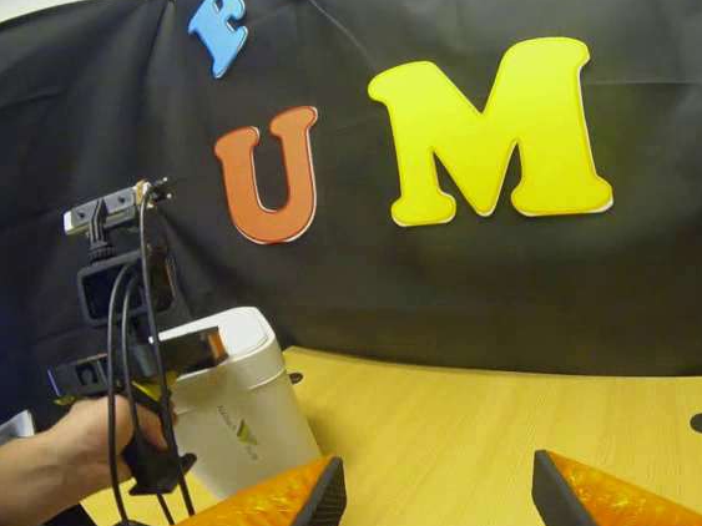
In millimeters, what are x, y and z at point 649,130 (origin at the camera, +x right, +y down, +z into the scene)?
(388, -219, 405)

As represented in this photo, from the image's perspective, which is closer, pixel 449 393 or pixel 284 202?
pixel 449 393

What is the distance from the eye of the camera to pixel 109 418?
227 millimetres

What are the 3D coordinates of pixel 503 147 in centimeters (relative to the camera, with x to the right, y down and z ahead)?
(21.6, -19.8, 53.9)

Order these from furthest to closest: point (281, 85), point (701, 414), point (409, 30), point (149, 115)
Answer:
point (149, 115) → point (281, 85) → point (409, 30) → point (701, 414)

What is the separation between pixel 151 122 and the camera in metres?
1.081

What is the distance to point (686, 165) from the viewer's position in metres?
0.385

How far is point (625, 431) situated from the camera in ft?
1.444

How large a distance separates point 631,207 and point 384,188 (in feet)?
1.318

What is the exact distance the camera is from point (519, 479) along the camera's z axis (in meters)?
0.430

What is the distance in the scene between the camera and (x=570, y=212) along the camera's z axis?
509 millimetres

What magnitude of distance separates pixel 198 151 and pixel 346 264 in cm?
54.1

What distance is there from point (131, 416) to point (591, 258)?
60.0cm

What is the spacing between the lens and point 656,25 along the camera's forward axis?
34.7cm

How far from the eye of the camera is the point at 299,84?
28.71 inches

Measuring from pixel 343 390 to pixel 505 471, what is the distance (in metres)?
0.398

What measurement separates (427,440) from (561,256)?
391 mm

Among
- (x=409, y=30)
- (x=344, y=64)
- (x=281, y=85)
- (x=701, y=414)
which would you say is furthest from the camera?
(x=281, y=85)

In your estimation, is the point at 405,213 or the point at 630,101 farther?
the point at 405,213

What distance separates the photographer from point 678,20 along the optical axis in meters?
0.320

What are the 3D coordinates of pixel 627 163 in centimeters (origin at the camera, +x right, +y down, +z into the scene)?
(36.9, -16.5, 43.8)

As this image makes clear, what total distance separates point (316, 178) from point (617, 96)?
54.8 cm

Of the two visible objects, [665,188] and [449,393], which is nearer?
[665,188]
